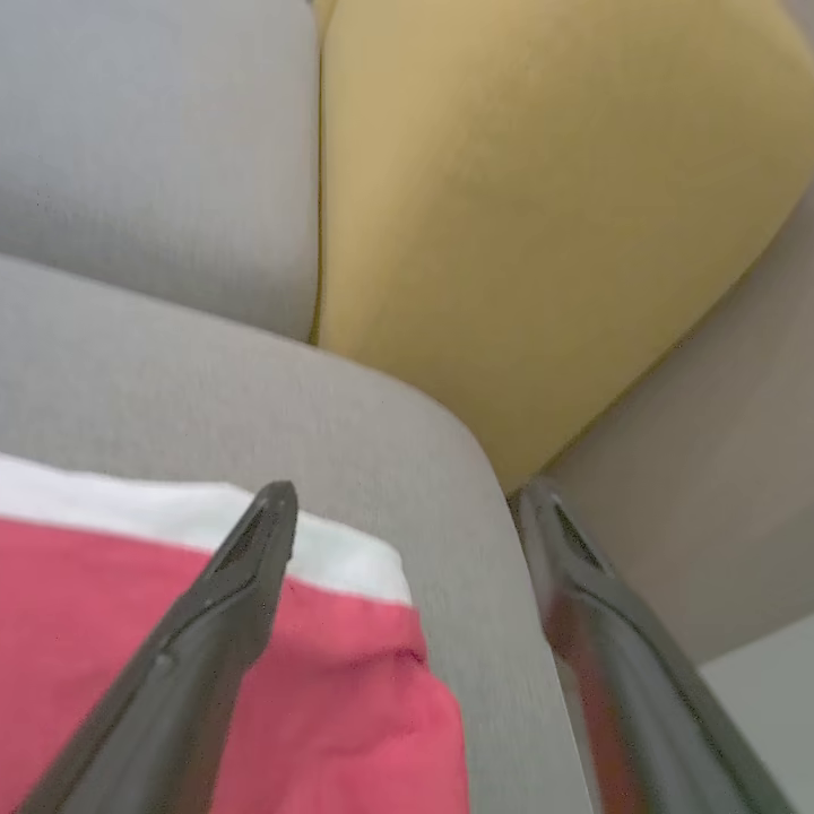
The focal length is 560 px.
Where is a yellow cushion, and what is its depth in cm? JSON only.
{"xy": [572, 143], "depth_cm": 37.2}
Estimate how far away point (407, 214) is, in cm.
42.7
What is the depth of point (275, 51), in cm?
83.0
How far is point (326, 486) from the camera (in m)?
0.322
